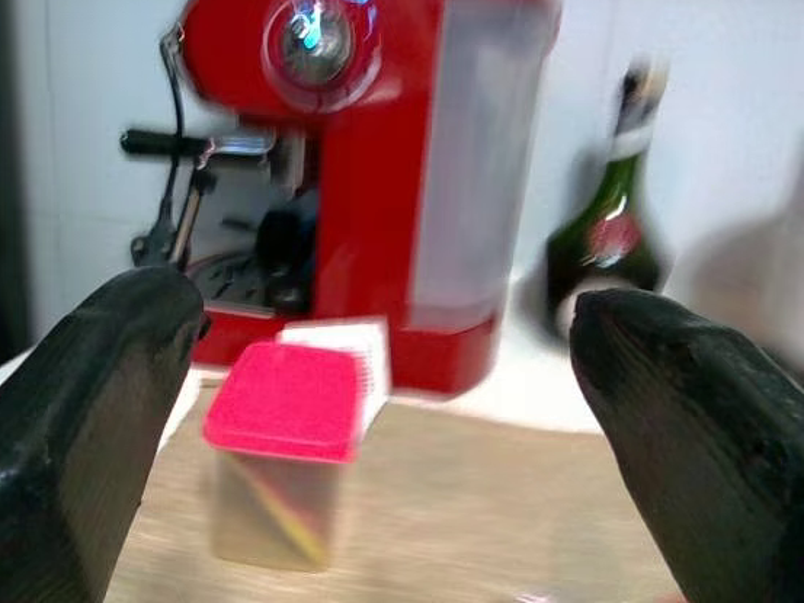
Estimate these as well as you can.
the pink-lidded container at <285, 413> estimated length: 10.2 centimeters
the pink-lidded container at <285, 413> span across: 5.4 centimeters
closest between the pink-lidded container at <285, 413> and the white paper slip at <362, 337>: the pink-lidded container
